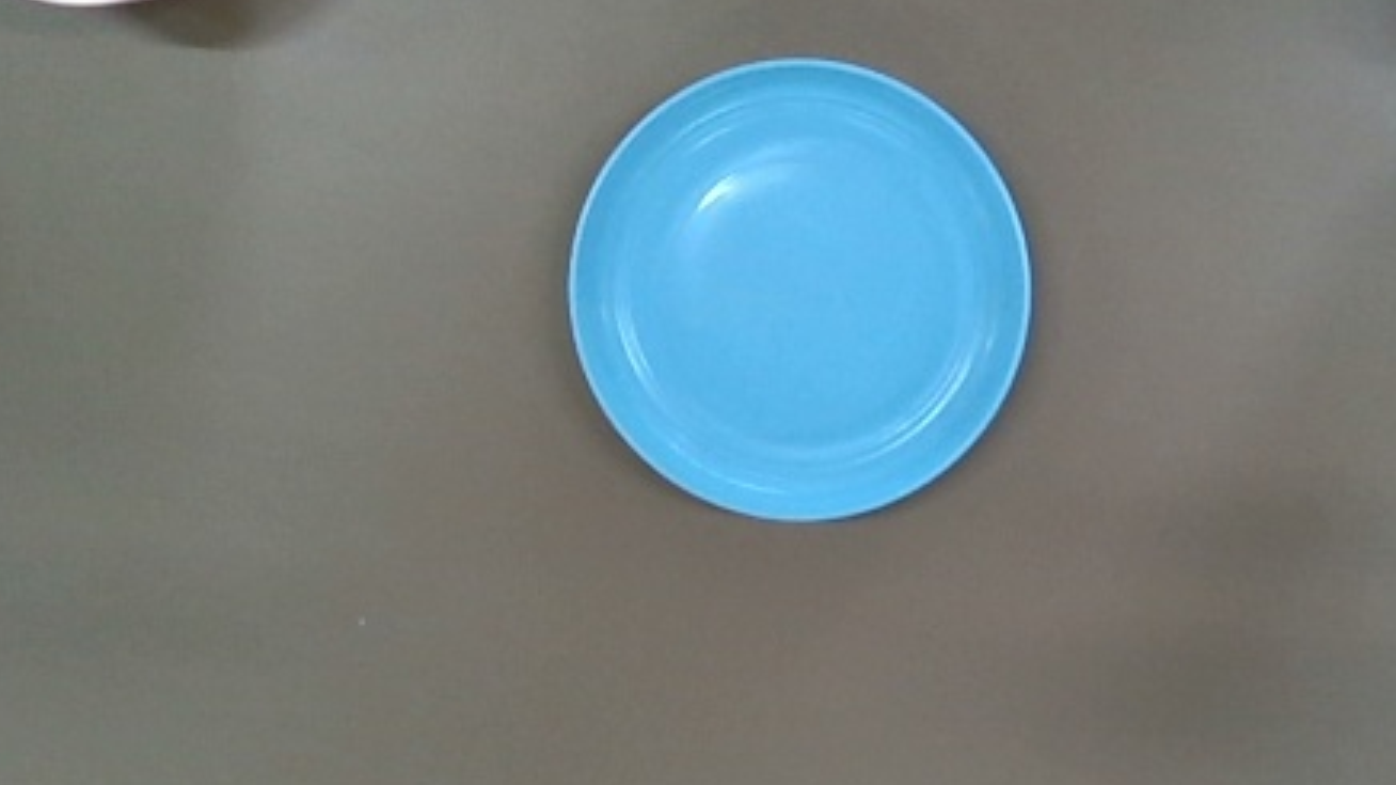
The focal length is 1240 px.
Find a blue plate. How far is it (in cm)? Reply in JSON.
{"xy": [802, 296], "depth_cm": 55.4}
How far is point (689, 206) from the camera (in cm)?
54.6
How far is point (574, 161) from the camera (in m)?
0.549
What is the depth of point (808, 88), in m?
0.535
